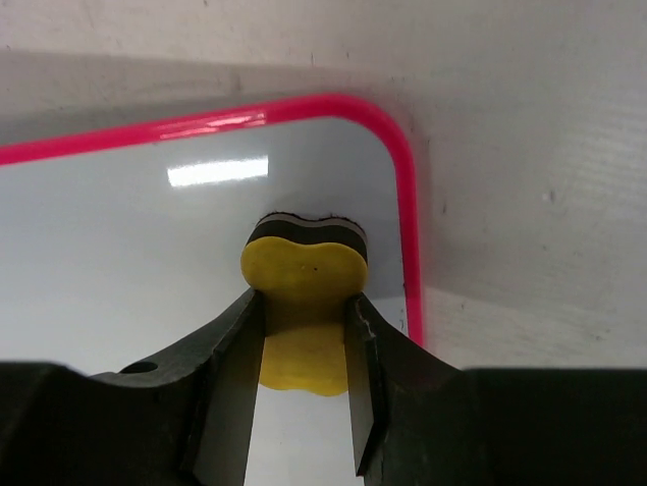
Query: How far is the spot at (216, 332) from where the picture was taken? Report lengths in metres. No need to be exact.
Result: Around 0.10 metres.
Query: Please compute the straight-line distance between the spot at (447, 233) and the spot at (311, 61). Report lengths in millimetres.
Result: My estimate is 68 millimetres.
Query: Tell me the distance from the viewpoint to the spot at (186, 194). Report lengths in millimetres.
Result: Roughly 173 millimetres.
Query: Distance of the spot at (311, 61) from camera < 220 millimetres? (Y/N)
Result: Y
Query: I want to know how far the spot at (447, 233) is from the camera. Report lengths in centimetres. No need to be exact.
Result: 13 centimetres or so.
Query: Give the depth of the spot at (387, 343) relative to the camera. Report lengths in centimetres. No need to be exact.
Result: 9 centimetres, roughly.
